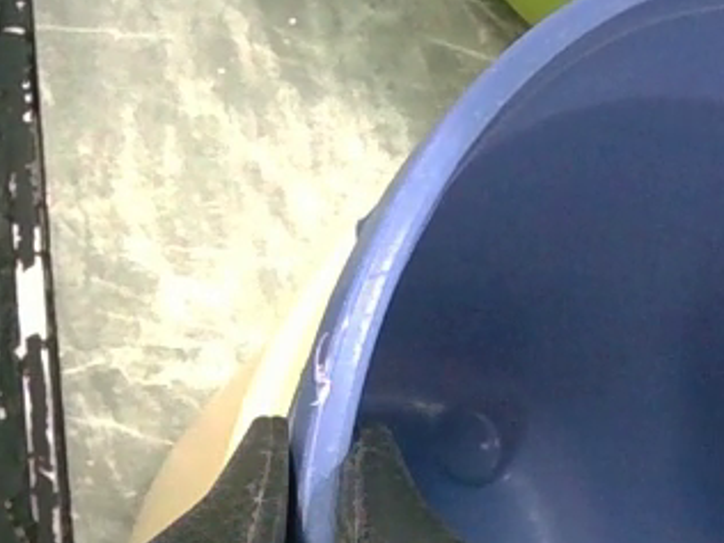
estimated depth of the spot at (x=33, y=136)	17.1 inches
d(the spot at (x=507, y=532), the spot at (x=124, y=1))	12.3 inches
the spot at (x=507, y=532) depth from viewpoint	10.2 inches
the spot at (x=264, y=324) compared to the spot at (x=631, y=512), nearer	the spot at (x=631, y=512)
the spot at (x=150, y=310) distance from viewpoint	17.0 inches
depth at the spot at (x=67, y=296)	16.6 inches
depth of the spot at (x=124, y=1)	18.1 inches
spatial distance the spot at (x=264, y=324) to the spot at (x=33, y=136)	5.1 inches
